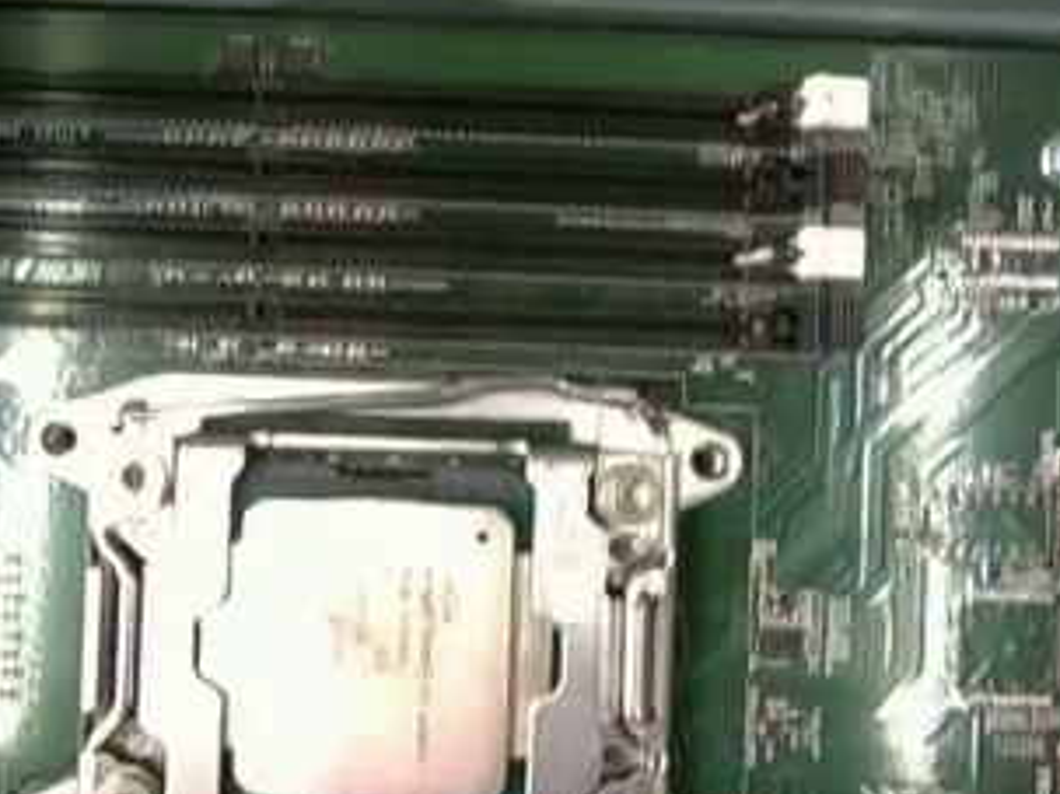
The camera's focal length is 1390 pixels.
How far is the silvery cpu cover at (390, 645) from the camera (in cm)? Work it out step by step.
Actual span ≈ 8.2 cm
Opposite edges: (89, 639), (670, 652)
Apparent span = √((670 - 89)² + (652 - 639)²) = 581 px
Depth = focal length × actual span / apparent span = 1390 × 8.2 / 581 = 19.6 cm
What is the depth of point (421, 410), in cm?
20.0
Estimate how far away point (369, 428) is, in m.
0.200
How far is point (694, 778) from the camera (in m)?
0.201
